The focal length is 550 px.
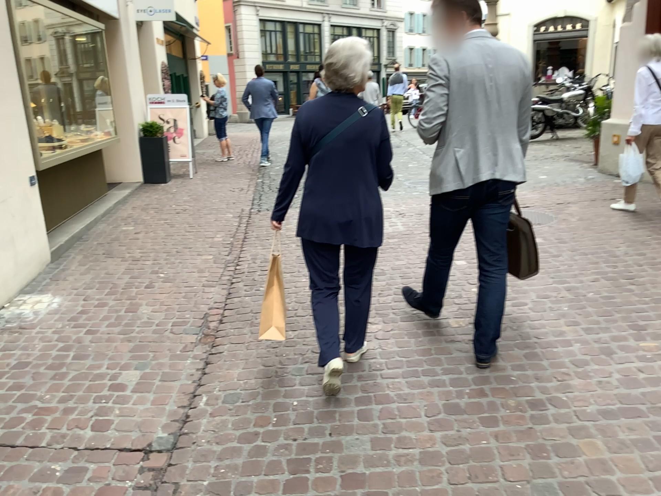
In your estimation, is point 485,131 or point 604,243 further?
point 604,243

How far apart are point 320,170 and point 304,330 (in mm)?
1291

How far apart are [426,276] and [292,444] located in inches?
49.3

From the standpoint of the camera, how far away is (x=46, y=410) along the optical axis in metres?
2.58

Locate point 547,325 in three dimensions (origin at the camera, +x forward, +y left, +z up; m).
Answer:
(3.08, -1.25, -0.43)

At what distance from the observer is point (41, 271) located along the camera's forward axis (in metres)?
4.51

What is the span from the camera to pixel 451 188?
8.50ft

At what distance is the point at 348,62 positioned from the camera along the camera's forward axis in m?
2.27

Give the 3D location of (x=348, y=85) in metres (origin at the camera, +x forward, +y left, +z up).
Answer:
(2.34, -0.10, 0.69)

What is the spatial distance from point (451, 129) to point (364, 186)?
482mm

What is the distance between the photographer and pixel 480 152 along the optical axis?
2500 millimetres

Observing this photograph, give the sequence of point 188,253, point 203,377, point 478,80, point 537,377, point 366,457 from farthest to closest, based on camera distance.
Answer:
point 188,253, point 203,377, point 537,377, point 478,80, point 366,457

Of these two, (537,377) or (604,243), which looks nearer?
(537,377)

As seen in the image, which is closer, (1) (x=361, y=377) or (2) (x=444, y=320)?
(1) (x=361, y=377)

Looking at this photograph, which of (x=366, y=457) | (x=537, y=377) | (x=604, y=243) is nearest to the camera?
(x=366, y=457)

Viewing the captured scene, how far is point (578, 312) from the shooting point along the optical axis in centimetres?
321

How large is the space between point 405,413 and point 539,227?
3.09 meters

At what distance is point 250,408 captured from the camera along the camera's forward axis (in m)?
2.57

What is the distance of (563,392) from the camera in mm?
2457

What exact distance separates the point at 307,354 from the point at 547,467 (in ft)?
4.61

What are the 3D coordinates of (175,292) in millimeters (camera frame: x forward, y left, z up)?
(4062, 1106, -323)

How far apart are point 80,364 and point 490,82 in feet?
8.41

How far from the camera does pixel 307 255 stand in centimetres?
257
